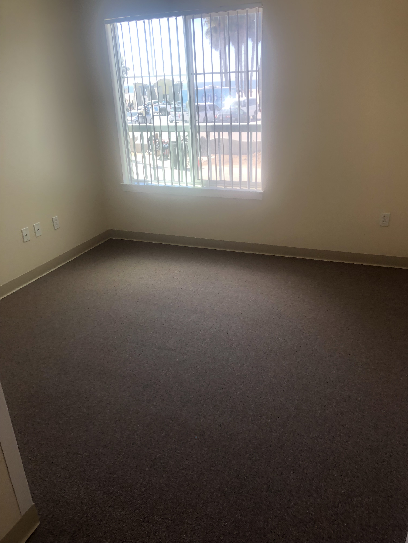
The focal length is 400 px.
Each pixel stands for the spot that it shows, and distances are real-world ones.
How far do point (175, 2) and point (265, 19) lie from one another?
2.66ft

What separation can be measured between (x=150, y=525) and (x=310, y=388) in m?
1.05

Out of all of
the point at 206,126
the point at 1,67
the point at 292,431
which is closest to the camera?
the point at 292,431

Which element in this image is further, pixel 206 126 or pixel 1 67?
pixel 206 126

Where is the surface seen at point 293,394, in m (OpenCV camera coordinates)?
(0.47, 0.65, 2.09)

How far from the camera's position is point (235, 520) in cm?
148

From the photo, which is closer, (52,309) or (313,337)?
(313,337)

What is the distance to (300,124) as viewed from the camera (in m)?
3.36

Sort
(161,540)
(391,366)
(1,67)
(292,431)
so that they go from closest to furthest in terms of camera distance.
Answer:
(161,540) → (292,431) → (391,366) → (1,67)

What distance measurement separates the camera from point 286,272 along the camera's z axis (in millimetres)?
3477

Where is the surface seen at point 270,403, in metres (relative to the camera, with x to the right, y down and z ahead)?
(0.34, 0.68, 2.03)

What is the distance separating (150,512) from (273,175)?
286cm

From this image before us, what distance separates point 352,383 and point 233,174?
2.27 m

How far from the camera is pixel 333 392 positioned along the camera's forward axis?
209 cm

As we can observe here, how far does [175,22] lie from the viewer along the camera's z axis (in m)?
3.43

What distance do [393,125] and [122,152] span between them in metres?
2.54

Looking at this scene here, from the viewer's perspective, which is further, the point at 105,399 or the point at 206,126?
the point at 206,126

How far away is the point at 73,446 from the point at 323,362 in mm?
1416

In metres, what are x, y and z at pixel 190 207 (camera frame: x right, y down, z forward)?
(-0.14, -0.65, 4.01)

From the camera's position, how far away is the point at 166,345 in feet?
8.26

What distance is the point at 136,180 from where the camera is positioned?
13.7 ft

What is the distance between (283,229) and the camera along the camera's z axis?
374 cm

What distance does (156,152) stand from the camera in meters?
3.96
